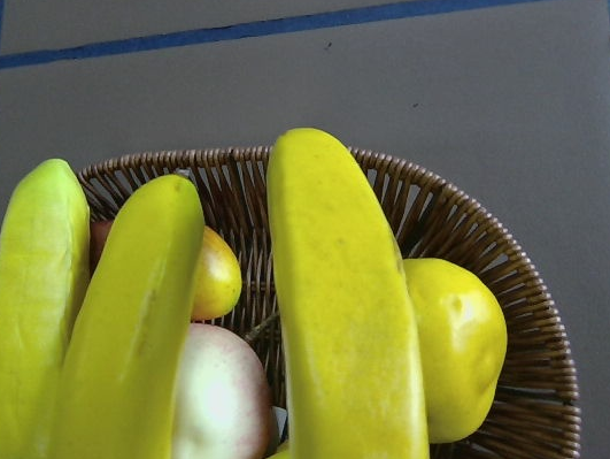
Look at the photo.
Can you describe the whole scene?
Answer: A dark brown woven basket sits on a plain grey surface, with several pieces of fruit in view. Long yellow shapes that look like bananas fill the foreground, with rounder fruit between and beside them. A strip of blue tape runs across the surface near the top.
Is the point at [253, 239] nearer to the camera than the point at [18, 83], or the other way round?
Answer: The point at [253, 239] is closer to the camera.
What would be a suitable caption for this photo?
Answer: Yellow bananas and other fruit are gathered in and around a woven basket on a grey surface.
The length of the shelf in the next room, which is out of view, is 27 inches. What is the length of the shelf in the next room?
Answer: The shelf in the next room is 27 inches long.
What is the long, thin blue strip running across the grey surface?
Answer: It looks like a strip of blue tape.
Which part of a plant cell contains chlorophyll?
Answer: The chloroplast
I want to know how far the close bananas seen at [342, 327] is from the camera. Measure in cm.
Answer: Roughly 12.1 cm from the viewpoint.
